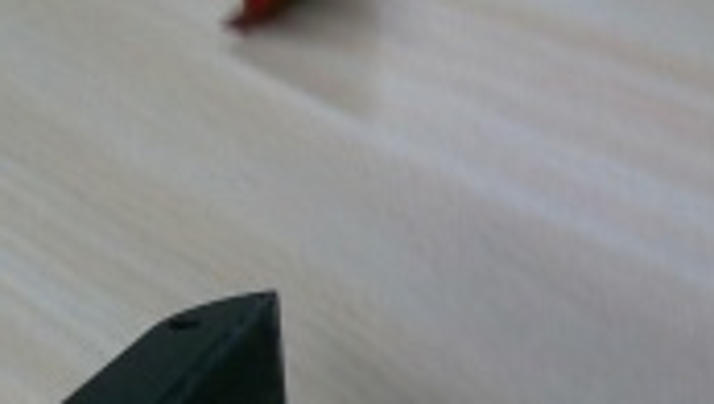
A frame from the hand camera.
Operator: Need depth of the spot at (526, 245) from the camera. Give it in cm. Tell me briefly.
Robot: Depth: 13.2 centimetres.
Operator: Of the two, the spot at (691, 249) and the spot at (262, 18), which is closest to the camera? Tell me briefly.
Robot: The spot at (691, 249).
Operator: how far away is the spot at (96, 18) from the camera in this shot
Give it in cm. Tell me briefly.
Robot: Close to 17.5 centimetres.
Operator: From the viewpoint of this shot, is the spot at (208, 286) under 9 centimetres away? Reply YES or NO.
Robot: NO
